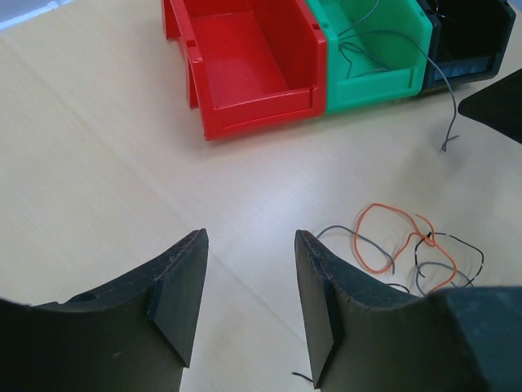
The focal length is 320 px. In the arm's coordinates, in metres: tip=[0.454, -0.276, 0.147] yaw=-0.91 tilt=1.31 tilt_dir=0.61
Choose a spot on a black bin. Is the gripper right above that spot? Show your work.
Black bin: at (471, 30)
Going straight down, the gripper lands at: (230, 282)
Offset right in the image: about 0.289 m
Offset up in the image: about 0.308 m
Image right, in the arm's axes = (cos(yaw), sin(yaw)) = (cos(-0.91), sin(-0.91)) = (0.614, -0.790)
Image up, in the arm's axes = (-sin(yaw), cos(yaw)) = (0.790, 0.614)
Move = offset right * image right + offset up * image up = 0.289 * (0.614, -0.790) + 0.308 * (0.790, 0.614) = (0.421, -0.039) m
Goal = tip + move = (0.454, -0.276) + (0.421, -0.039) = (0.875, -0.315) m
Length of the move = sqrt(0.421^2 + (-0.039)^2) = 0.423 m
Lined up (within 0.02 m)? 0.423 >= 0.02, so no
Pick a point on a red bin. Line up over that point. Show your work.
Red bin: at (254, 53)
Going straight down, the gripper lands at: (230, 282)
Offset right in the image: about 0.017 m
Offset up in the image: about 0.247 m
Image right, in the arm's axes = (cos(yaw), sin(yaw)) = (cos(-0.91), sin(-0.91)) = (0.614, -0.790)
Image up, in the arm's axes = (-sin(yaw), cos(yaw)) = (0.790, 0.614)
Move = offset right * image right + offset up * image up = 0.017 * (0.614, -0.790) + 0.247 * (0.790, 0.614) = (0.206, 0.138) m
Goal = tip + move = (0.454, -0.276) + (0.206, 0.138) = (0.660, -0.138) m
Length of the move = sqrt(0.206^2 + 0.138^2) = 0.248 m
Lined up before moving (within 0.02 m)? 0.248 >= 0.02, so no
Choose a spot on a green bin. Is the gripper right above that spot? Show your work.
Green bin: at (379, 77)
Going straight down, the gripper lands at: (230, 282)
Offset right in the image: about 0.137 m
Offset up in the image: about 0.192 m
Image right, in the arm's axes = (cos(yaw), sin(yaw)) = (cos(-0.91), sin(-0.91)) = (0.614, -0.790)
Image up, in the arm's axes = (-sin(yaw), cos(yaw)) = (0.790, 0.614)
Move = offset right * image right + offset up * image up = 0.137 * (0.614, -0.790) + 0.192 * (0.790, 0.614) = (0.236, 0.010) m
Goal = tip + move = (0.454, -0.276) + (0.236, 0.010) = (0.690, -0.266) m
Length of the move = sqrt(0.236^2 + 0.010^2) = 0.236 m
Lined up (within 0.02 m)? 0.236 >= 0.02, so no
